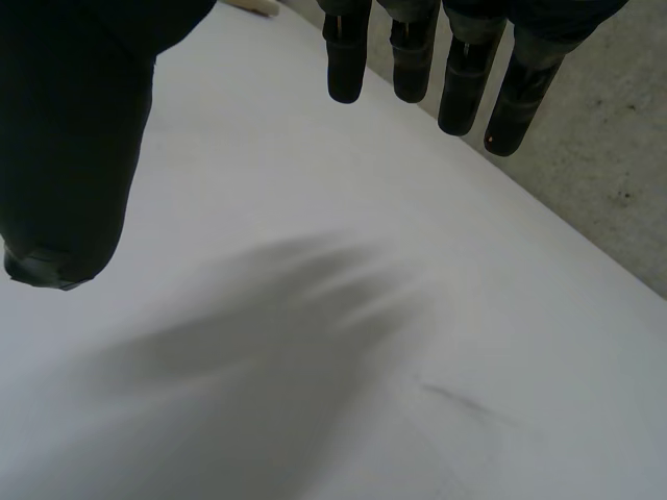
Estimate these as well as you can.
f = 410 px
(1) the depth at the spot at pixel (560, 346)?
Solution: 30.9 centimetres.
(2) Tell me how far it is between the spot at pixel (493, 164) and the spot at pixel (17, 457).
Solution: 68.8 centimetres.
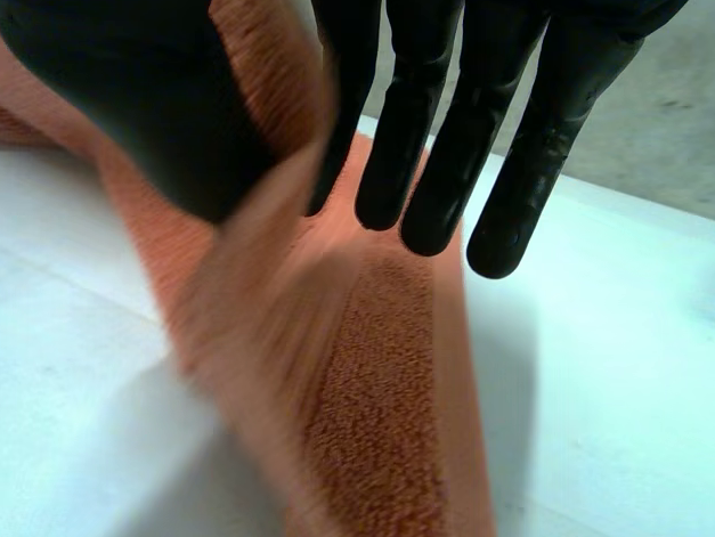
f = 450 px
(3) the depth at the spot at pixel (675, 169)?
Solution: 52.8 centimetres.
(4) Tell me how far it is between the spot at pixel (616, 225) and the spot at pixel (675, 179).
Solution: 24.6 centimetres.
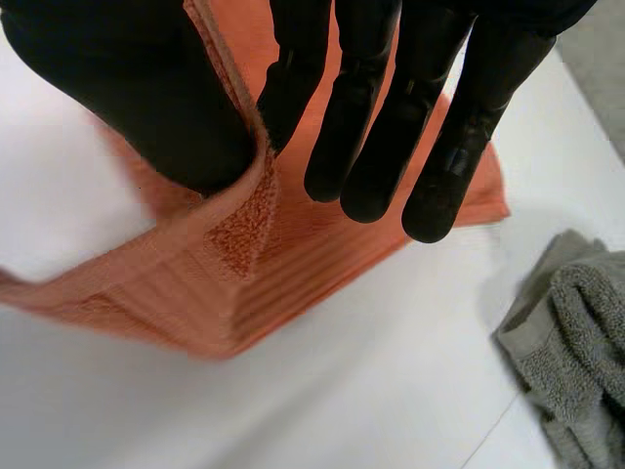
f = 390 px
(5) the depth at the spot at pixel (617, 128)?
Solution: 55.5 centimetres.
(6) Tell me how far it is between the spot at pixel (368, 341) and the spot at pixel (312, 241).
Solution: 7.1 centimetres.
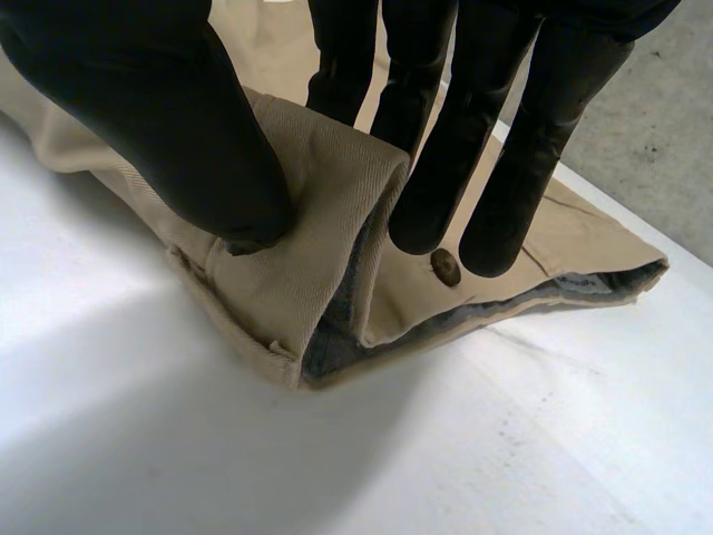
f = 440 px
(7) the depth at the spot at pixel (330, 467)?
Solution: 12.6 centimetres.
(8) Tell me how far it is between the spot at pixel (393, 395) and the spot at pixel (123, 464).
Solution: 8.5 centimetres.
